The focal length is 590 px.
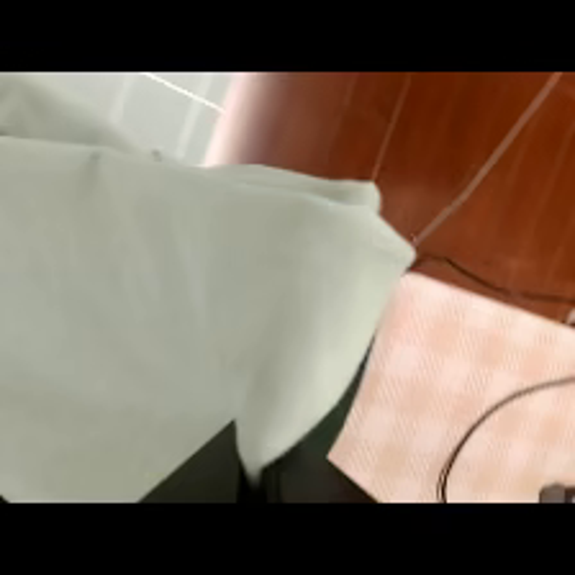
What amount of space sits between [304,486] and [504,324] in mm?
441

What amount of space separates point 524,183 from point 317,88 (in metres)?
0.214

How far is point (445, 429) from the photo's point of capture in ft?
1.716

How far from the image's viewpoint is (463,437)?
0.532 meters

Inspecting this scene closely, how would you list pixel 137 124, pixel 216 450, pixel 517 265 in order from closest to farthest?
1. pixel 216 450
2. pixel 137 124
3. pixel 517 265

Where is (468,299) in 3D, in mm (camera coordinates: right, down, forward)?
(188, -18, 506)

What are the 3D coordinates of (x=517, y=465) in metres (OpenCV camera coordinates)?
(0.256, 0.139, 0.564)

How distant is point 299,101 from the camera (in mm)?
466

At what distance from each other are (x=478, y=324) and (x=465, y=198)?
4.32 inches

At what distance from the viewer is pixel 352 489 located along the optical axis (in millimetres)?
138

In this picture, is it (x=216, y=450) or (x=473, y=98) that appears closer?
(x=216, y=450)

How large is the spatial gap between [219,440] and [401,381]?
0.352m

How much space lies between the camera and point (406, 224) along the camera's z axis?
1.666 feet

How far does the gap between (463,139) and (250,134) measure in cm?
19.4

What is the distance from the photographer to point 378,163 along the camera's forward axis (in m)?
0.493

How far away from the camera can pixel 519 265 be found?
54.8 centimetres

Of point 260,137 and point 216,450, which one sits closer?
point 216,450

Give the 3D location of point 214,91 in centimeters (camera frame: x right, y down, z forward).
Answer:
(-2.7, -17.3, 44.4)

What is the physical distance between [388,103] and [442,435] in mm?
289

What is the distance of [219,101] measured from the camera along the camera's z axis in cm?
44.7

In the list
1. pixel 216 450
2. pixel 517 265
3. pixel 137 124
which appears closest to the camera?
pixel 216 450

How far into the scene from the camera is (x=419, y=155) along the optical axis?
503mm
